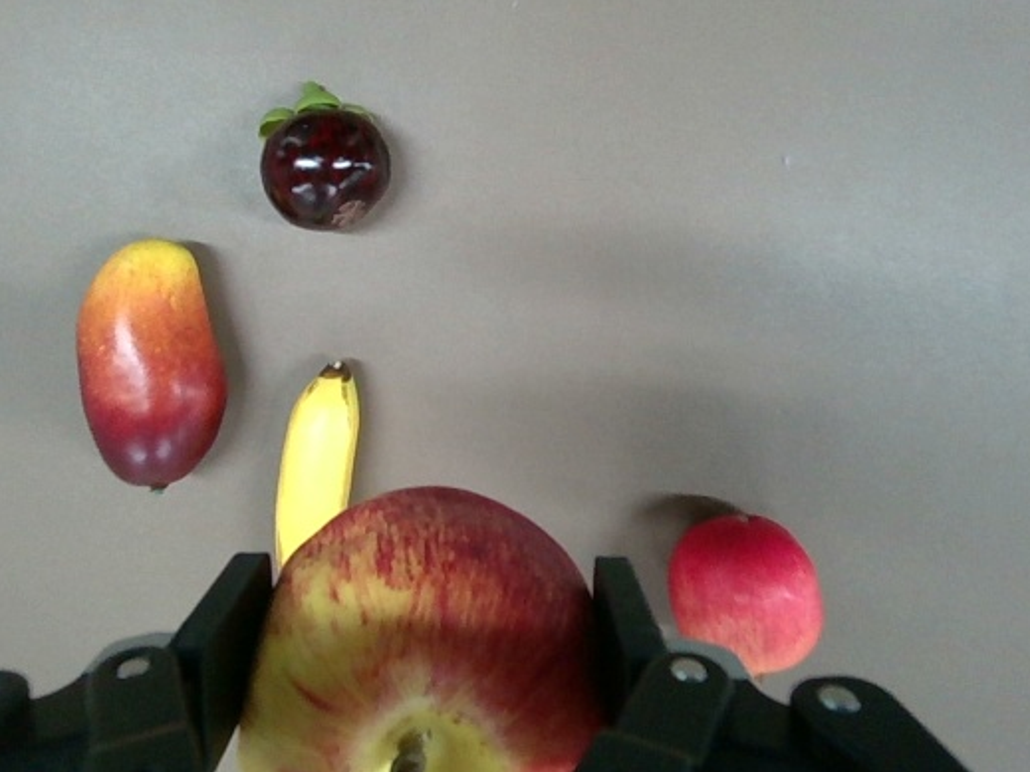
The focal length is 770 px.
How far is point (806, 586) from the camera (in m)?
0.369
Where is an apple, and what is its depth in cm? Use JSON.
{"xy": [435, 582], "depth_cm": 12.7}
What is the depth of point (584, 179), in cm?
39.9
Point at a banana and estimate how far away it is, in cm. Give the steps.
Pixel: (316, 459)
Edge pixels: (281, 466), (352, 476)
Apparent span = √((352 − 281)² + (476 − 466)²) = 72 px
True span ≈ 3.6 cm
Distance from the camera = focal length × true span ÷ apparent span = 770 × 3.6 ÷ 72 = 38.5 cm
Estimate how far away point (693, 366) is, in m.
0.416
